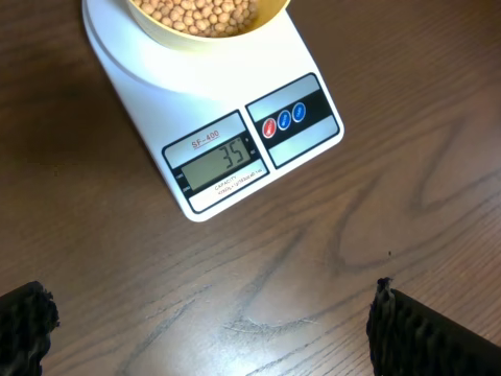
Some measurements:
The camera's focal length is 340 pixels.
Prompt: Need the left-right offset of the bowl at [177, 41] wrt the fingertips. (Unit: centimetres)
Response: 2.2cm to the left, approximately.

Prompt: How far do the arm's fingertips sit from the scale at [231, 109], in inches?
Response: Roughly 7.4in.

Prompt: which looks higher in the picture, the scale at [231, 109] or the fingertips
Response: In the picture, the scale at [231, 109] appears higher than the fingertips.

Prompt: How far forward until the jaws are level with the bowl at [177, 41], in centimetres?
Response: The bowl at [177, 41]: 15.1cm.

